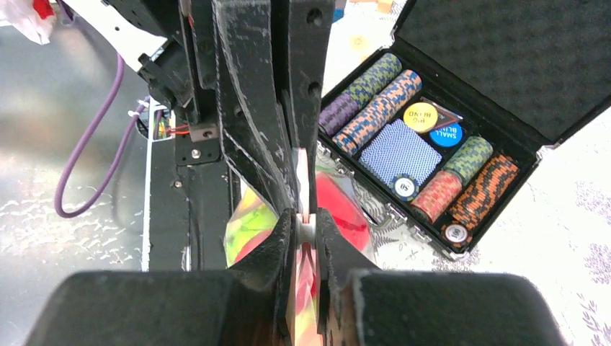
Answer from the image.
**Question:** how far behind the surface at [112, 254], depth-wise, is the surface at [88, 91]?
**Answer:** 10.1 centimetres.

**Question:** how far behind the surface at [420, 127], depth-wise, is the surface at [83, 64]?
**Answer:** 9.1 centimetres.

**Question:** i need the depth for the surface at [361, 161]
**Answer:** 46.0 centimetres.

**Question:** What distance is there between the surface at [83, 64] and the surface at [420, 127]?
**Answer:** 60.7 centimetres.

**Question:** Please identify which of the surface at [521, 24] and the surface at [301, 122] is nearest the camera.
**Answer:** The surface at [301, 122].

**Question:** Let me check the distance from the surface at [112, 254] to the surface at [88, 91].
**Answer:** 30.2 centimetres.

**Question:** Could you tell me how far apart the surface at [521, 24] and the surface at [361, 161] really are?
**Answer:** 27.3 centimetres.

